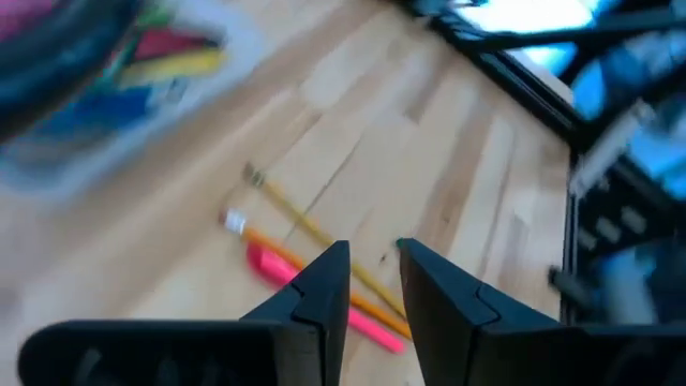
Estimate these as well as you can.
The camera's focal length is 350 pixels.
1. How far sideways must you move the gripper to be aligned with the orange pencil?
(A) 4 inches to the right
(B) 4 inches to the left
B
2. Along the tool's pointing axis, how far past the tip is the orange pencil?
(A) 5 inches
(B) 2 inches
(C) 1 inch
(D) 4 inches
A
